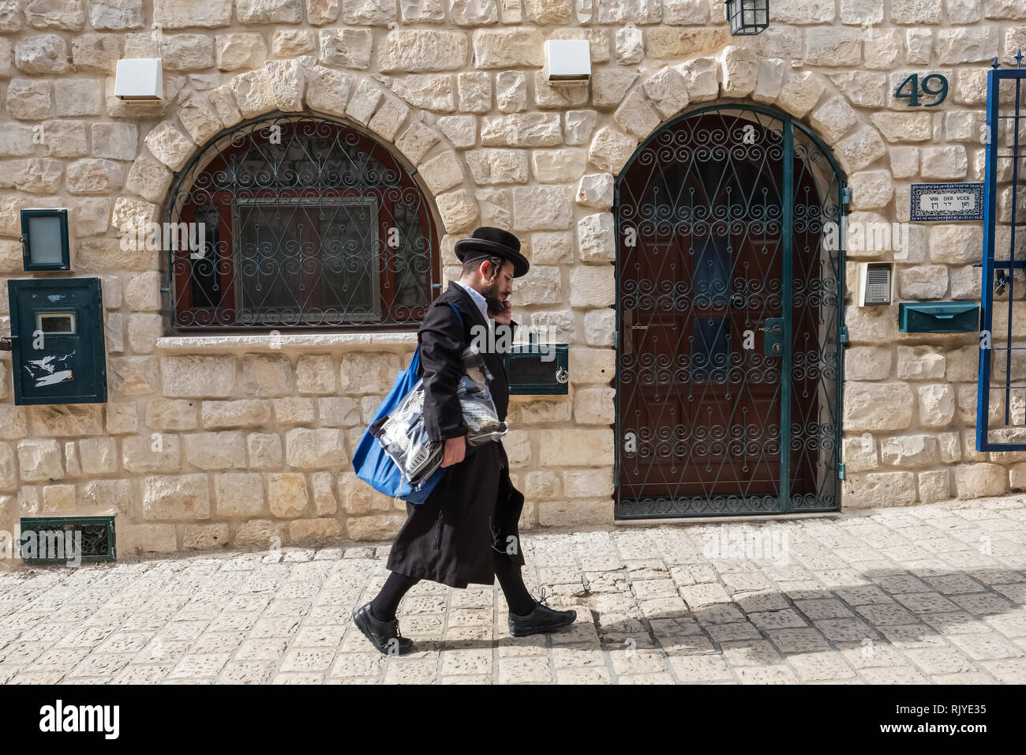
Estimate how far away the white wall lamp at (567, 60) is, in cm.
485.9
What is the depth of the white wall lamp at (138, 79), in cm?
476.2
